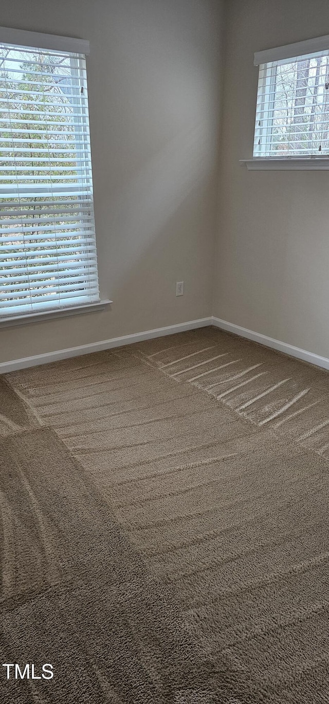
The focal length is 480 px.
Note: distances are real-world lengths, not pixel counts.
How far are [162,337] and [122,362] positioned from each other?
0.60m

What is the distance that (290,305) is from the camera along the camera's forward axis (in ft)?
11.2

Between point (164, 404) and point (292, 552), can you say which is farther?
point (164, 404)

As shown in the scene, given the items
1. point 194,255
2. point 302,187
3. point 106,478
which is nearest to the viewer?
point 106,478

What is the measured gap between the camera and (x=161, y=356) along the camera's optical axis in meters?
3.45

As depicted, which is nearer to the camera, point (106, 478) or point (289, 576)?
point (289, 576)

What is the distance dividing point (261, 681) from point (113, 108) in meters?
3.12

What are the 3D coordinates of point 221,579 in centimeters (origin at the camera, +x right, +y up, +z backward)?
(19, -77, -162)

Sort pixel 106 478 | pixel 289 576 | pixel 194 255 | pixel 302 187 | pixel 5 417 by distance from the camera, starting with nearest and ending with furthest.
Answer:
pixel 289 576
pixel 106 478
pixel 5 417
pixel 302 187
pixel 194 255

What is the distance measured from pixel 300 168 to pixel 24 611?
285 cm

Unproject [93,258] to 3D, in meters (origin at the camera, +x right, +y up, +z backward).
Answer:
(-0.49, 0.64, -3.29)

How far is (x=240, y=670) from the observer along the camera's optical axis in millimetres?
1328

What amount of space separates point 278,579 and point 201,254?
2746mm

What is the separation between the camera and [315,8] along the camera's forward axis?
9.16 ft

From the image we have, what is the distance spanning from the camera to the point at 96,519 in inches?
74.1

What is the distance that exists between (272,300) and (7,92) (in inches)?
85.5

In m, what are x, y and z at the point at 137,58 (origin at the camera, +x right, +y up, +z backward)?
(-0.17, 1.90, -3.10)

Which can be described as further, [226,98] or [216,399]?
[226,98]

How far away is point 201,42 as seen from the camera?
3.36 m

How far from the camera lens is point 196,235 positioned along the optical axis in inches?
149

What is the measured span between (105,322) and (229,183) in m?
1.44

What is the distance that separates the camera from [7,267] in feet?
9.71

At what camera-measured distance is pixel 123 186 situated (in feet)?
10.8
